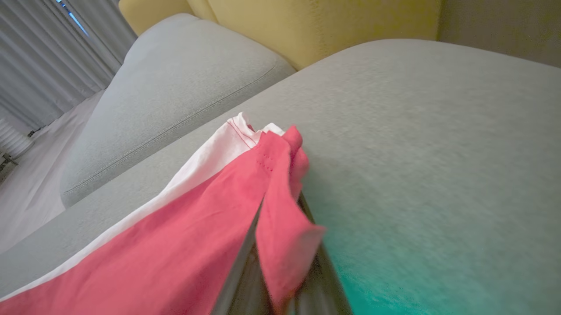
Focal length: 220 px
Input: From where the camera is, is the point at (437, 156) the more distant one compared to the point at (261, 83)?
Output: no
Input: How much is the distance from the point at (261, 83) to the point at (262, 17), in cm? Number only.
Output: 19.4
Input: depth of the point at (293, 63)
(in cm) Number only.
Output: 46.6
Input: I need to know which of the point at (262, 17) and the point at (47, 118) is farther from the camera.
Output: point at (47, 118)
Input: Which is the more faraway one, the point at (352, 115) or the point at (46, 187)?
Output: point at (46, 187)
